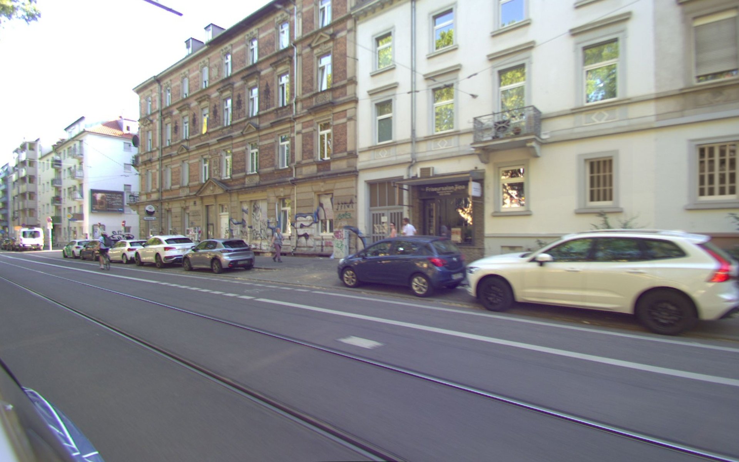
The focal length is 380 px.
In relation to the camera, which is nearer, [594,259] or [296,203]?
[594,259]

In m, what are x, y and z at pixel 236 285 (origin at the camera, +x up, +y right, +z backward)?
(-1.77, -4.17, -12.60)

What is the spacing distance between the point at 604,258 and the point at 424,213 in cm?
1059

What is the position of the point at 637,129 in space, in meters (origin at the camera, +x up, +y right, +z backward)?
(3.03, 8.56, -12.00)

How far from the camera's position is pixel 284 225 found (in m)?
24.1

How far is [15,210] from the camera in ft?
233

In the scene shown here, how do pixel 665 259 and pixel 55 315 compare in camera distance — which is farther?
pixel 55 315

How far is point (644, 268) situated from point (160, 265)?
1976 centimetres

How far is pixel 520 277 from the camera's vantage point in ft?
25.2

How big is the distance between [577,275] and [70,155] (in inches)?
2580

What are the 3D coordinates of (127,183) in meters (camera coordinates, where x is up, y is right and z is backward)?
(6.04, -31.55, -51.22)

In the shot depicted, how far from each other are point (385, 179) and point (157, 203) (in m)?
25.0

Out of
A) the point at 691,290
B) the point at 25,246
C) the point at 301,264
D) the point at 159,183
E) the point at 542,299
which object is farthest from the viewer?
the point at 25,246

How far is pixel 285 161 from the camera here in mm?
23413

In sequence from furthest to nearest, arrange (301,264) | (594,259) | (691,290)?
(301,264) > (594,259) > (691,290)

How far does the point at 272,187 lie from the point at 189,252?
755cm

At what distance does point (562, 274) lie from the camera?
7.19 meters

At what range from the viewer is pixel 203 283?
13.0 meters

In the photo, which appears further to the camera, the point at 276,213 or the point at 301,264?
the point at 276,213

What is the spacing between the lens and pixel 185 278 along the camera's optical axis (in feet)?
50.1

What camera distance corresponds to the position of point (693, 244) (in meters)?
6.18

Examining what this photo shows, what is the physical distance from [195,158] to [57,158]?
1690 inches

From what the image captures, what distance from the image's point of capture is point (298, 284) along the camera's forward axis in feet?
41.2
